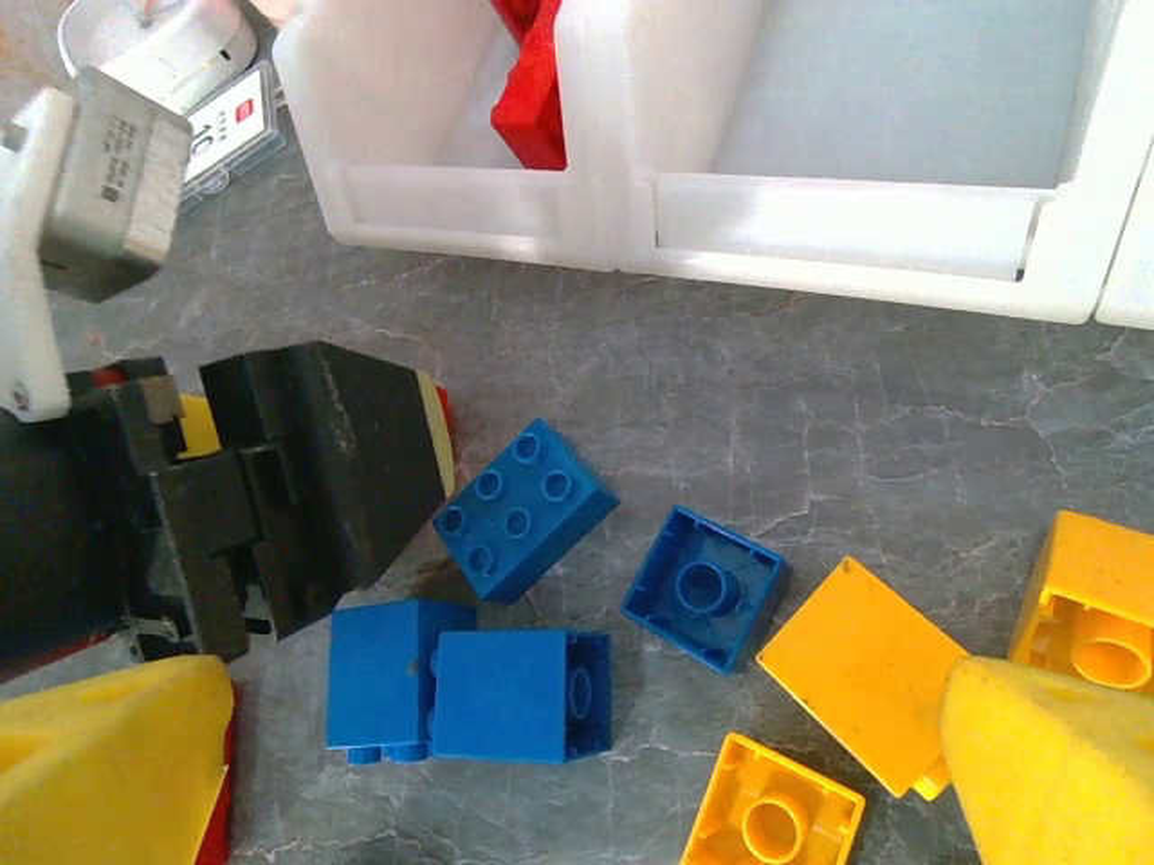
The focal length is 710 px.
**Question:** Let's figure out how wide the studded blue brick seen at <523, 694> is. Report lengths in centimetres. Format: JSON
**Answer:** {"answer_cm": 3.1}

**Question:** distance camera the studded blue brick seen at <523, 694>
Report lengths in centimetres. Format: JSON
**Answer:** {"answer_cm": 17.8}

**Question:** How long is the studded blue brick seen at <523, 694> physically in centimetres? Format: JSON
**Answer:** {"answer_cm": 4.8}

